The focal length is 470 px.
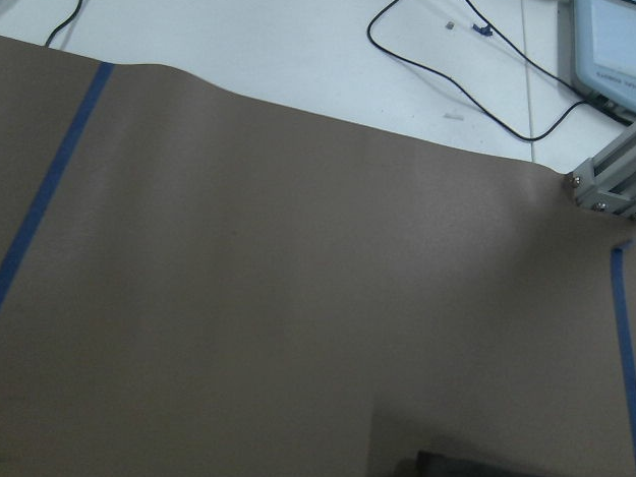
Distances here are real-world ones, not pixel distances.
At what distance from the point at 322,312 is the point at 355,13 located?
1.409 feet

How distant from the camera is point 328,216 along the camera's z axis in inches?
12.97

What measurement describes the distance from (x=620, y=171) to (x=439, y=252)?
0.456 ft

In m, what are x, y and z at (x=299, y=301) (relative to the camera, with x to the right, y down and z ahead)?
(-0.012, 0.040, 0.299)

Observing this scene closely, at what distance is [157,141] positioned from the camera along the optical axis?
329 millimetres

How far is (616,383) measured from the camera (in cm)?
31.5

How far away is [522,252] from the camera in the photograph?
0.35 metres

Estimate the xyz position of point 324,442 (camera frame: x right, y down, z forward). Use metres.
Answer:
(0.003, 0.115, 0.266)

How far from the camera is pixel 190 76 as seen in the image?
1.178 feet

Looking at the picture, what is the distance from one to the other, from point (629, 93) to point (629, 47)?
90mm

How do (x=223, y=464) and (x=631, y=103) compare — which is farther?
(x=631, y=103)

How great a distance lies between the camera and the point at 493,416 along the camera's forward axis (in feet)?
0.95

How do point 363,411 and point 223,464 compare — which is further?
point 363,411

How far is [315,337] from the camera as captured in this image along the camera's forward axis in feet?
0.95

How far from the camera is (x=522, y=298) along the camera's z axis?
1.082 ft

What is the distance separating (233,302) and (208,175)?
3.66 inches

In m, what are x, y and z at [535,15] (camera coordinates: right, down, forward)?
(0.297, -0.304, 0.645)

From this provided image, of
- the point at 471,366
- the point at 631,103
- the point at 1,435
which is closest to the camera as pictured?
the point at 1,435

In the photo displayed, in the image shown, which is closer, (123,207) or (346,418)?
(346,418)

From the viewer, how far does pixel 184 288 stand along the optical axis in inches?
11.37

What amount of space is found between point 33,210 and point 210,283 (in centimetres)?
11.9

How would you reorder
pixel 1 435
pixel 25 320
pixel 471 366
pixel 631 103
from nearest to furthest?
pixel 1 435, pixel 25 320, pixel 471 366, pixel 631 103

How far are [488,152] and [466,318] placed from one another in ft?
0.89
